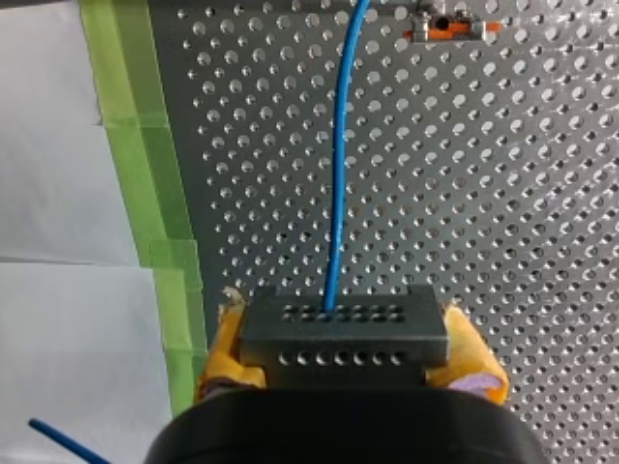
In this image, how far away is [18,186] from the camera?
0.49m

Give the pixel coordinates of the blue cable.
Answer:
(337, 174)

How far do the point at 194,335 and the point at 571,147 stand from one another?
345mm

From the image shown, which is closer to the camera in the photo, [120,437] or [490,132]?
[490,132]

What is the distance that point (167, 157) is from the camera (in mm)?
457

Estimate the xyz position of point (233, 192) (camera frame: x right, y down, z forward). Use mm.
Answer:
(-60, -31, 461)

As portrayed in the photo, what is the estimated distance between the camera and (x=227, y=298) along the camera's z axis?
0.50m

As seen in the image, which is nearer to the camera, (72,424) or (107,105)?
(107,105)

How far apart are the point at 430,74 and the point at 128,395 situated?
401 mm

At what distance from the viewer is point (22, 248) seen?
51.2 centimetres

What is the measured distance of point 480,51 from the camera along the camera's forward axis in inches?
15.64

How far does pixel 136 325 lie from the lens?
52.6 centimetres

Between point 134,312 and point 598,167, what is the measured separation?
1.299 ft

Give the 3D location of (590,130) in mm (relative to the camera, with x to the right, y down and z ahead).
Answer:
(199, -72, 408)

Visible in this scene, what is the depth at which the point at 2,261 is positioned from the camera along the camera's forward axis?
0.52 m

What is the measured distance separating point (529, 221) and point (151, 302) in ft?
1.05

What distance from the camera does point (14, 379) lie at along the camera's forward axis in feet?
1.92

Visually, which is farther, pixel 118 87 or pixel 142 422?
pixel 142 422

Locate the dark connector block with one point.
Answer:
(343, 335)
